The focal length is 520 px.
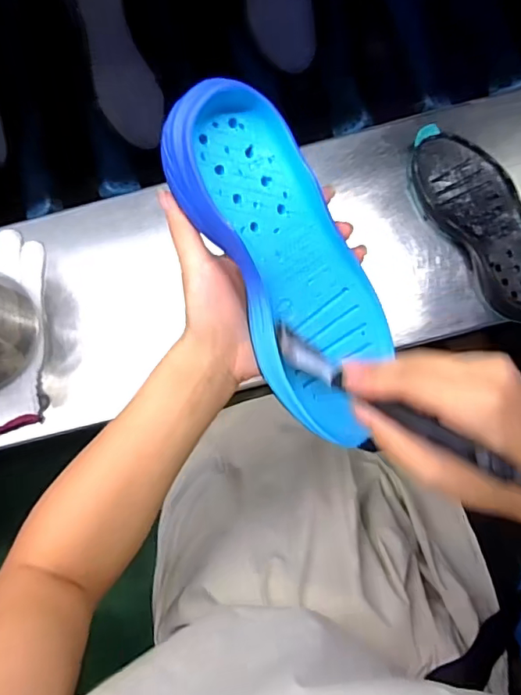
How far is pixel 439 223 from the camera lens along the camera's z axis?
0.54m

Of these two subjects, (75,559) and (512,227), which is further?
(512,227)

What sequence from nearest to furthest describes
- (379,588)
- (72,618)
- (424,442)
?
(424,442), (72,618), (379,588)

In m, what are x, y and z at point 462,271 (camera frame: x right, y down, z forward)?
(0.207, -0.078, 0.538)

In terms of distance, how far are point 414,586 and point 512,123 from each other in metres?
0.46

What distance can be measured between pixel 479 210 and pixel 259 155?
1.005 feet

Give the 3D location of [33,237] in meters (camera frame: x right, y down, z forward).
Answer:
(-0.242, -0.117, 0.556)

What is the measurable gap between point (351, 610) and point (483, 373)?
8.61 inches

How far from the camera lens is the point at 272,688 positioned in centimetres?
23.5

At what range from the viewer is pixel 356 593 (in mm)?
382

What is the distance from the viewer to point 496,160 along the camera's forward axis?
53.0 cm

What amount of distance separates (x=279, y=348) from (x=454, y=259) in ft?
0.98

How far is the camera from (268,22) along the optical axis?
596mm

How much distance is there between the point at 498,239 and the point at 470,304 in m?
0.07

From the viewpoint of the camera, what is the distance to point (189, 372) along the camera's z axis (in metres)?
0.33

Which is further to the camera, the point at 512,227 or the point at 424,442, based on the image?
the point at 512,227

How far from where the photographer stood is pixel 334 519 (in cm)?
43.8

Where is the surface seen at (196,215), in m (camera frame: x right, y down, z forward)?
(-0.038, -0.079, 0.312)

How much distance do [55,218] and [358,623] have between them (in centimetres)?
47.7

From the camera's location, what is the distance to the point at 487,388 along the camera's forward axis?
24.1 centimetres

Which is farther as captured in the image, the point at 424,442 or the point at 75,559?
the point at 75,559

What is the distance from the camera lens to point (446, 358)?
269 millimetres

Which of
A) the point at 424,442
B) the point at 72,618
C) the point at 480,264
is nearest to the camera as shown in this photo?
the point at 424,442
